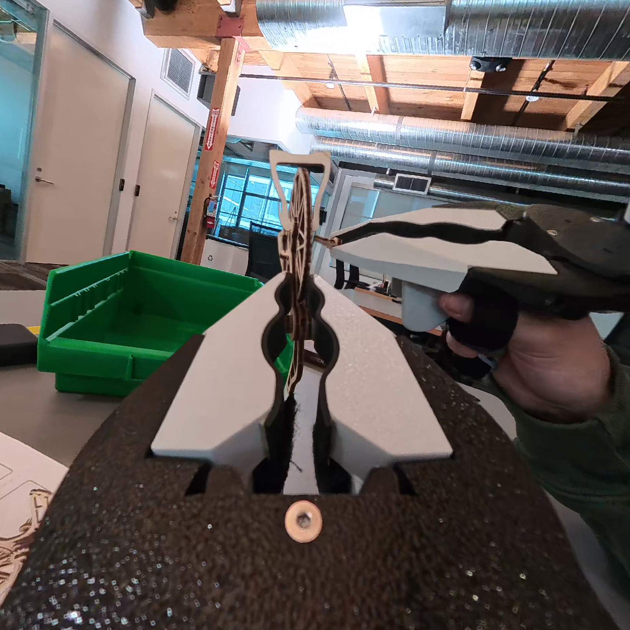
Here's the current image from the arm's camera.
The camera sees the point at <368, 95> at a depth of 4.18 m.
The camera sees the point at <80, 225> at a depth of 3.57 m.
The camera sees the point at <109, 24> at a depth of 3.15 m.
